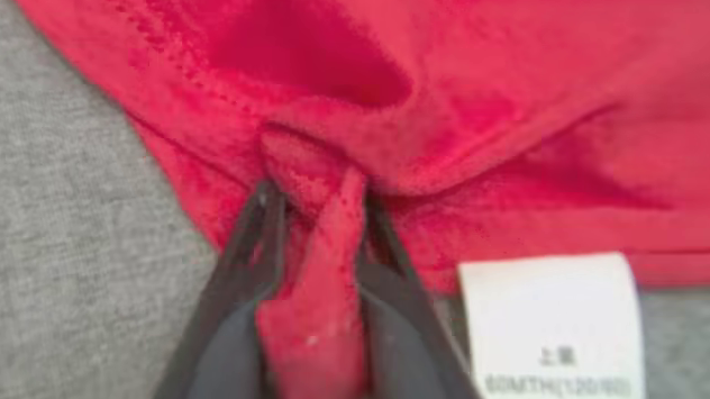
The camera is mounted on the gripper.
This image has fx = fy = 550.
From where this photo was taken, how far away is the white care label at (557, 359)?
8.3 cm or so.
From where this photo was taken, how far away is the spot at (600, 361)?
8.4 cm or so.
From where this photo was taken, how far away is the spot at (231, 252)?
7.8 cm or so.
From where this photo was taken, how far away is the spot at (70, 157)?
8.5 cm or so.
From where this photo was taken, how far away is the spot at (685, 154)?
10.4 cm or so.
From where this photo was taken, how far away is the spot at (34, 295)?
7.9 cm or so.
